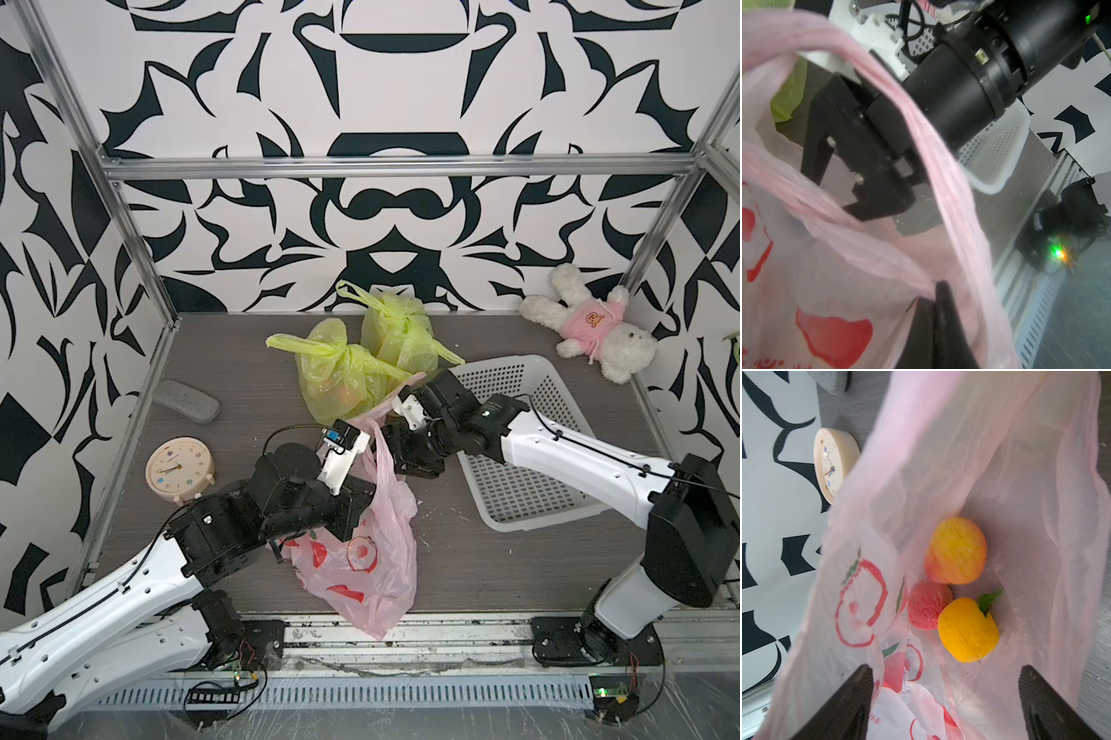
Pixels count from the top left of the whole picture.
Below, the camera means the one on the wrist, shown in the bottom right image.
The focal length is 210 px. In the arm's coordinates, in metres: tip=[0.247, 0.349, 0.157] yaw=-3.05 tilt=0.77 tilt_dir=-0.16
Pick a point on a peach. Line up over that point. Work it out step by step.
Peach: pixel (956, 549)
Spot straight below the gripper: (1055, 582)
Gap right in the image ~ -0.074 m
Gap up in the image ~ 0.027 m
Image right, in the arm's axes = (cos(yaw), sin(yaw)) = (cos(-3.05), sin(-3.05)) = (-0.996, -0.091)
Image up, in the arm's axes = (-sin(yaw), cos(yaw)) = (0.091, -0.996)
Move = gap right * image right + gap up * image up = -0.074 * (-0.996, -0.091) + 0.027 * (0.091, -0.996) = (0.076, -0.020) m
Target = tip + move = (0.247, 0.349) + (0.076, -0.020) = (0.323, 0.329) m
Distance to move = sqrt(0.076**2 + (-0.020)**2) = 0.079 m
Already lined up (within 0.02 m)? 0.079 >= 0.02, so no
